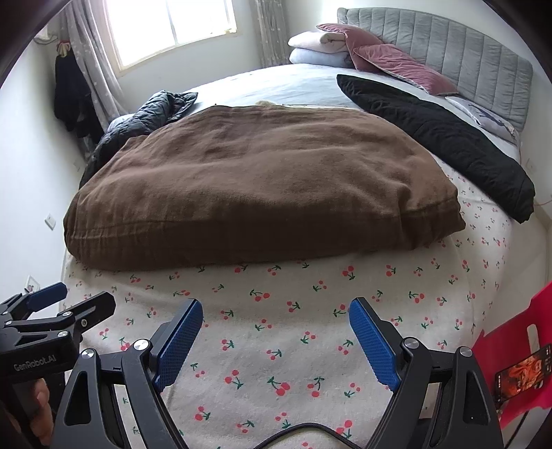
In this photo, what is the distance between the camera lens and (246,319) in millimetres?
197

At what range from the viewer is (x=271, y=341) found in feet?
0.60

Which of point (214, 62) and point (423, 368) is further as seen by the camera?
point (214, 62)

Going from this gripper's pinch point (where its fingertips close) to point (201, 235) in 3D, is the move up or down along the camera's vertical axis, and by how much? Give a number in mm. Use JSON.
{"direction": "up", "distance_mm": 42}

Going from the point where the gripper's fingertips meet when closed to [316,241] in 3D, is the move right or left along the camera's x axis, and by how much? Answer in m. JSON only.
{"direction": "right", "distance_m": 0.039}

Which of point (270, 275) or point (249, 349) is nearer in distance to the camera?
point (249, 349)

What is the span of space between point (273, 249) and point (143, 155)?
1.028 feet

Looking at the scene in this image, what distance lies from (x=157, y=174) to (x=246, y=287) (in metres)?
0.20

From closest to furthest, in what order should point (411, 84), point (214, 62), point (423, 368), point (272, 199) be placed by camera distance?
point (423, 368) → point (272, 199) → point (411, 84) → point (214, 62)

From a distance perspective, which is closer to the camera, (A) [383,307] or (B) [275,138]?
(A) [383,307]

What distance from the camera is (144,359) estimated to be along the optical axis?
0.07 meters

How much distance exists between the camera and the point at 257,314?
200mm

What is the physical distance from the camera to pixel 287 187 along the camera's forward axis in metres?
0.22

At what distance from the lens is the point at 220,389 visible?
0.15m

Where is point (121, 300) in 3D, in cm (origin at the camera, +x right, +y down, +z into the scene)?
(-19.5, 7.6, 20.8)

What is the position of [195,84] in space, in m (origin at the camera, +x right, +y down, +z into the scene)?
(-1.010, -1.922, 1.958)

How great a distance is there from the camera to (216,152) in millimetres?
301

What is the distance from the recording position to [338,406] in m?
0.14

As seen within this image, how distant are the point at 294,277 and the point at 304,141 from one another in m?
0.20

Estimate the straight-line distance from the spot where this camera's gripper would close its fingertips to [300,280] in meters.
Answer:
0.09

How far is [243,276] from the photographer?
8.92 inches

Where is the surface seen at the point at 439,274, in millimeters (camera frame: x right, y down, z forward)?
(196, 41, 201)

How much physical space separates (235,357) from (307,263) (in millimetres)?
123

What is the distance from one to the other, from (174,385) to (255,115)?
44.7cm

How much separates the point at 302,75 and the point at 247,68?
6.288 ft

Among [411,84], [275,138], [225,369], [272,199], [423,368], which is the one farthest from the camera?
[411,84]

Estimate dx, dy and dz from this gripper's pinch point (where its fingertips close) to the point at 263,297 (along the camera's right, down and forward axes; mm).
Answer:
(-15, 21, 81)
